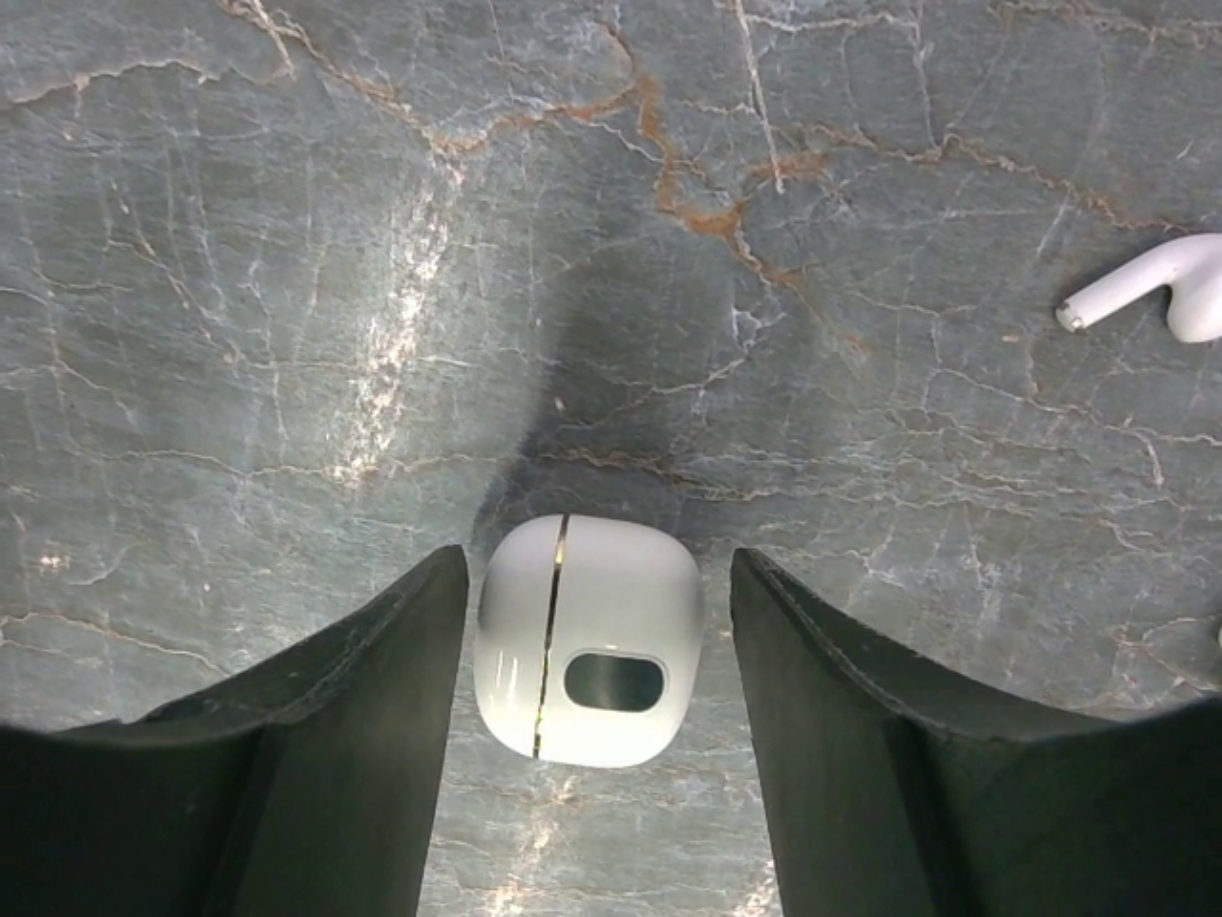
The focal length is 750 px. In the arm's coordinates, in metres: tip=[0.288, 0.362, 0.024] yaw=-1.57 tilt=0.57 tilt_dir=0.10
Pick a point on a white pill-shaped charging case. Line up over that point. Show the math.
White pill-shaped charging case: pixel (592, 610)
Going straight down, the gripper lands at: (597, 564)
Error right in the picture: about 0.000 m
Error up in the picture: about -0.003 m
Picture right, in the arm's axes = (cos(yaw), sin(yaw)) = (cos(-1.57), sin(-1.57)) = (0.001, -1.000)
Picture up, in the arm's axes = (-sin(yaw), cos(yaw)) = (1.000, 0.001)
Move = error right * picture right + error up * picture up = 0.000 * (0.001, -1.000) + (-0.003) * (1.000, 0.001) = (-0.003, 0.000) m
Goal = tip + move = (0.288, 0.362) + (-0.003, 0.000) = (0.285, 0.362) m
Length of the move = sqrt((-0.003)^2 + 0.000^2) = 0.003 m
Lined up to begin with (within 0.02 m)? 0.003 < 0.02, so yes
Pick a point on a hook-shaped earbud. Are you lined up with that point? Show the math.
Hook-shaped earbud: pixel (1186, 266)
Going straight down, the gripper lands at: (597, 564)
Error right in the picture: about 0.102 m
Error up in the picture: about 0.058 m
Picture right, in the arm's axes = (cos(yaw), sin(yaw)) = (cos(-1.57), sin(-1.57)) = (0.001, -1.000)
Picture up, in the arm's axes = (-sin(yaw), cos(yaw)) = (1.000, 0.001)
Move = error right * picture right + error up * picture up = 0.102 * (0.001, -1.000) + 0.058 * (1.000, 0.001) = (0.058, -0.102) m
Goal = tip + move = (0.288, 0.362) + (0.058, -0.102) = (0.346, 0.260) m
Length of the move = sqrt(0.058^2 + (-0.102)^2) = 0.117 m
Lined up (within 0.02 m)? 0.117 >= 0.02, so no
